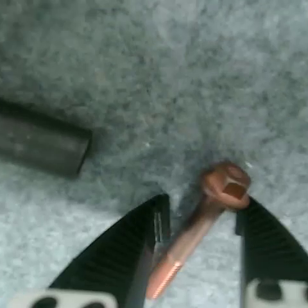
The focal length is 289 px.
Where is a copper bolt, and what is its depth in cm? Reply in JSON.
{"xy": [222, 185], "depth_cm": 10.0}
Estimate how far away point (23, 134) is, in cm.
8.5
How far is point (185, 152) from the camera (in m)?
0.110
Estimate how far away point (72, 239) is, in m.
0.122
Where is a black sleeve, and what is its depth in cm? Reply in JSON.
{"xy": [33, 139], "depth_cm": 8.6}
